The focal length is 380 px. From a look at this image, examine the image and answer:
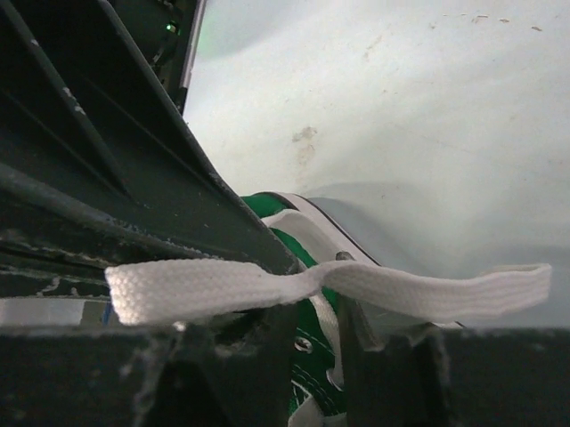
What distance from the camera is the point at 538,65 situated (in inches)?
5.80

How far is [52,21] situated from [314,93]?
17.2 cm

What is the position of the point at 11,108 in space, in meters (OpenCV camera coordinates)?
(-0.048, -0.019, 0.071)

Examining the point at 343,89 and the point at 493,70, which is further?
the point at 343,89

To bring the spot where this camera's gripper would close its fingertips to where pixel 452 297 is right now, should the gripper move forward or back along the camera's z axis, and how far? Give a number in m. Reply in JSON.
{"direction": "back", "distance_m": 0.050}

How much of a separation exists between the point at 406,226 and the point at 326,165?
6.5 centimetres

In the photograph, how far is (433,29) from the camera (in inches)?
7.34

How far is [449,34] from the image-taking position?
17.9 centimetres

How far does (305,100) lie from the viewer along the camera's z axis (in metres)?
0.246

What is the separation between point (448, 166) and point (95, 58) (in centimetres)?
14.1

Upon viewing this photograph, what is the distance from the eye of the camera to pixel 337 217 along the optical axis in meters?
0.208

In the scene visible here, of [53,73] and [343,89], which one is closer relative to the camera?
[53,73]

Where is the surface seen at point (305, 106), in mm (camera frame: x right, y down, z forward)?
(14, -68, 244)

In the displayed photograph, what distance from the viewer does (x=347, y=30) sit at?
0.755ft

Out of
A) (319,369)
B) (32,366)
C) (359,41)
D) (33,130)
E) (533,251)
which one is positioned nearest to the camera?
(32,366)

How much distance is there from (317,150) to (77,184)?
0.174 m

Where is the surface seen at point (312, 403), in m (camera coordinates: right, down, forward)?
(0.011, 0.077, 0.155)

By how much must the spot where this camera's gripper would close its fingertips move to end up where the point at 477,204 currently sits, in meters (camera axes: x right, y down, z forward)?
(0.069, -0.022, 0.006)

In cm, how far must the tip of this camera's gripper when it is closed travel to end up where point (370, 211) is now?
5.8

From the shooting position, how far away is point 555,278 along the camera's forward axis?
12.9 centimetres

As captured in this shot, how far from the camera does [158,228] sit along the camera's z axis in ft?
0.232

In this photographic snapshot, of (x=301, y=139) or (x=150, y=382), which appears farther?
(x=301, y=139)

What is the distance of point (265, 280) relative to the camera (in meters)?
0.080

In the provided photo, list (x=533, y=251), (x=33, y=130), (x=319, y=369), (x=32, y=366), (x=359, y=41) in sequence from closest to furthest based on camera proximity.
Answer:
(x=32, y=366), (x=33, y=130), (x=533, y=251), (x=319, y=369), (x=359, y=41)

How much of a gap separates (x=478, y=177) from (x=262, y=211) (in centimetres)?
10.0

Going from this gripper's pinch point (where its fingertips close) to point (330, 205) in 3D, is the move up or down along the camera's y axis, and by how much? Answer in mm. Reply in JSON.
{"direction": "up", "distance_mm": 23}
